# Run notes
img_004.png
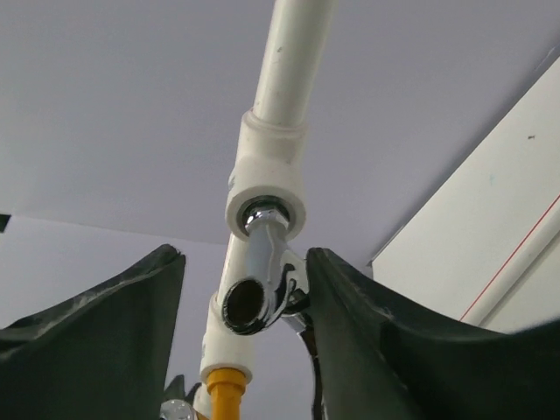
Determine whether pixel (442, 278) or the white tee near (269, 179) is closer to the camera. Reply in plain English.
That would be the white tee near (269, 179).
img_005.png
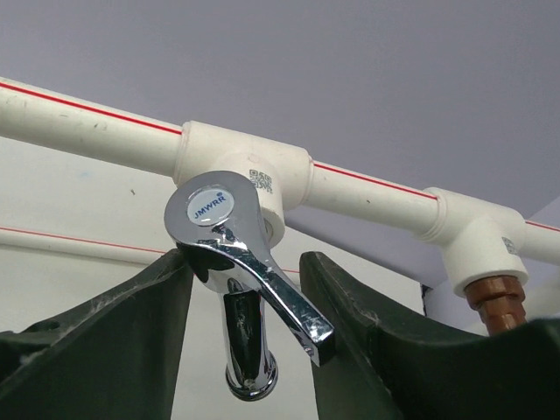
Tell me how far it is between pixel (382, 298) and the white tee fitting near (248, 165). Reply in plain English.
Roughly 93 millimeters.
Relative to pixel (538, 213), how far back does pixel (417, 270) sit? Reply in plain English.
My estimate is 137 millimeters.
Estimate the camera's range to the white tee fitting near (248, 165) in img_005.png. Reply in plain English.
Looks like 166 millimeters.
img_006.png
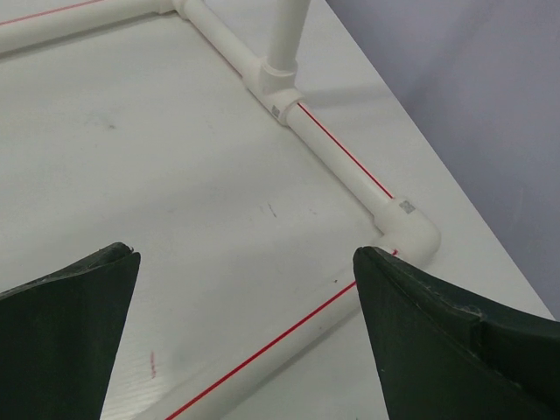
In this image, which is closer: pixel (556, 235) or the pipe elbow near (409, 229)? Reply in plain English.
The pipe elbow near (409, 229), it seems.
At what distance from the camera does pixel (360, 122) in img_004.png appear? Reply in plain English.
Its depth is about 639 millimeters.
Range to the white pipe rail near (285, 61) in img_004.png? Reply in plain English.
It's 158 millimeters away.
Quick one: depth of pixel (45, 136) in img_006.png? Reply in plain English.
Approximately 314 millimeters.
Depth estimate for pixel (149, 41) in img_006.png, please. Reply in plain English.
About 403 millimeters.
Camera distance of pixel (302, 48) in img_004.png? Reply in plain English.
The camera is 153 millimeters from pixel (302, 48) in img_004.png.
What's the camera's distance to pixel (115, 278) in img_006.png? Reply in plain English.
Depth: 123 millimeters.
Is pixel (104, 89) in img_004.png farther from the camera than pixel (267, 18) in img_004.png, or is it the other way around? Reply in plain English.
Pixel (104, 89) in img_004.png, I'd say.
